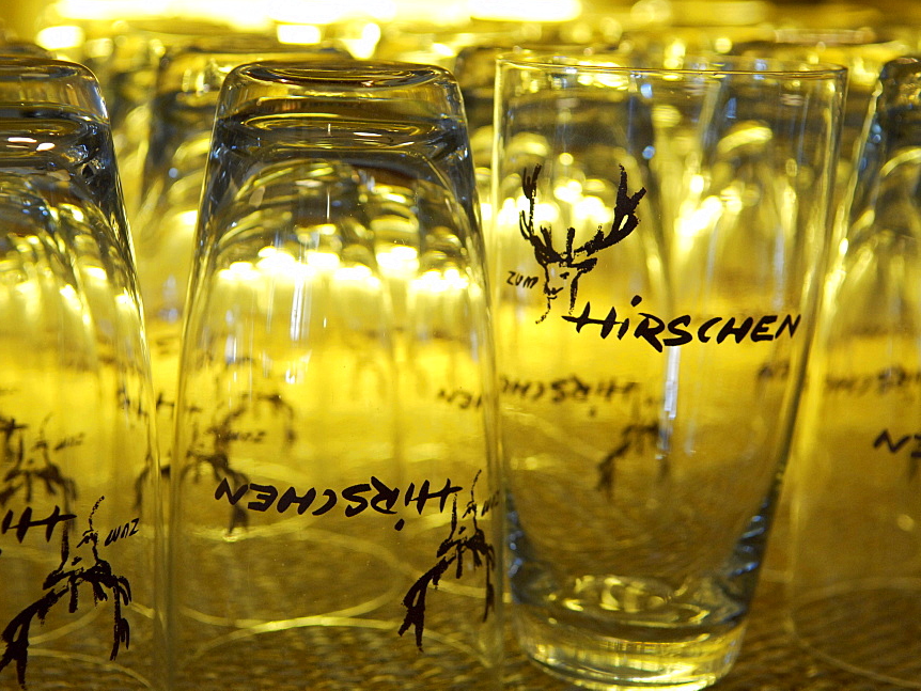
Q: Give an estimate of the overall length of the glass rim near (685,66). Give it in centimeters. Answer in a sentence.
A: The actual length of the glass rim near (685,66) is close to 7.0 cm.
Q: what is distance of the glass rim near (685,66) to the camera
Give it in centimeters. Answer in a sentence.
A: The picture puts the glass rim near (685,66) at a depth of 39.2 cm.
